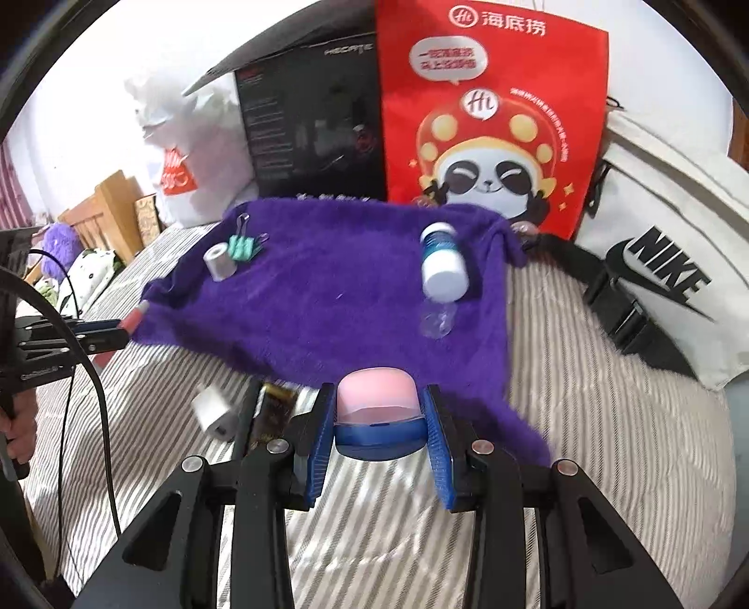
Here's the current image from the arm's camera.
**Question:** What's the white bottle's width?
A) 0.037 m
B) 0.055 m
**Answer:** A

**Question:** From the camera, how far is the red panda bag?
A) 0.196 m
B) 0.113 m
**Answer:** A

